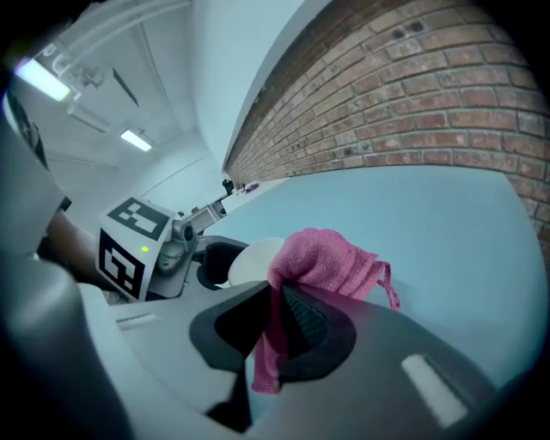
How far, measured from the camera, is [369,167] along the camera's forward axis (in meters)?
0.46

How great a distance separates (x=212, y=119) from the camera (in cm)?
137.6

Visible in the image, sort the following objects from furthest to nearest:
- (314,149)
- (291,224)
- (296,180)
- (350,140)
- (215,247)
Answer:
(296,180)
(314,149)
(350,140)
(291,224)
(215,247)

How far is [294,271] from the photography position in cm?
10.1

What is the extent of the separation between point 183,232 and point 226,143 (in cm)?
182.1

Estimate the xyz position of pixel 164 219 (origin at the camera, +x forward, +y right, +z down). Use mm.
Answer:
(115, -123, 0)

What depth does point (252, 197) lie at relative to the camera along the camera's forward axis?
1.02 meters

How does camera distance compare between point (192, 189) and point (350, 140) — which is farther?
point (192, 189)

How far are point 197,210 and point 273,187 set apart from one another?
3.67 m

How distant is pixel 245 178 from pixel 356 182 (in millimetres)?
2103

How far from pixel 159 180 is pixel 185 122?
1866mm

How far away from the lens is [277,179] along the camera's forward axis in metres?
1.25

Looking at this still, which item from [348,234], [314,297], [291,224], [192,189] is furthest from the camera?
[192,189]

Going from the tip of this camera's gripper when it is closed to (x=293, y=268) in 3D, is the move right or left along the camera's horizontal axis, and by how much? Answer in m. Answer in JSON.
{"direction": "right", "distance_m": 0.020}

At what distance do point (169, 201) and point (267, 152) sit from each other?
12.960 ft

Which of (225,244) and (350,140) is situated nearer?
(225,244)

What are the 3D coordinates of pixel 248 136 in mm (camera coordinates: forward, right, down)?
(1183, -298, -855)

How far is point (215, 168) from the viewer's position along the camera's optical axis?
137.86 inches

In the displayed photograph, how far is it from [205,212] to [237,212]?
3471 mm

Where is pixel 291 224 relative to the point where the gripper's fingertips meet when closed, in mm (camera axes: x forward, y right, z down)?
(274, 48, -38)

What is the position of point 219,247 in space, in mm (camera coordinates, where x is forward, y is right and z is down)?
(169, -81, 38)

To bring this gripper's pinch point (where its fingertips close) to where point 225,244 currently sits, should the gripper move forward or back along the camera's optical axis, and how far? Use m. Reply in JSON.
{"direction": "forward", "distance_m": 0.068}

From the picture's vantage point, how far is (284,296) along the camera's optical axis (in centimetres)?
9.6

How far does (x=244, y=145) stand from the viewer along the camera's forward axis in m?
1.41

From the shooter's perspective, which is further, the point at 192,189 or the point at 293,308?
the point at 192,189

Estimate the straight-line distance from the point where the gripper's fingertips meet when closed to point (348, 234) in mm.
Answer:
210

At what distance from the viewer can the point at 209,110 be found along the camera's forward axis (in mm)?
1261
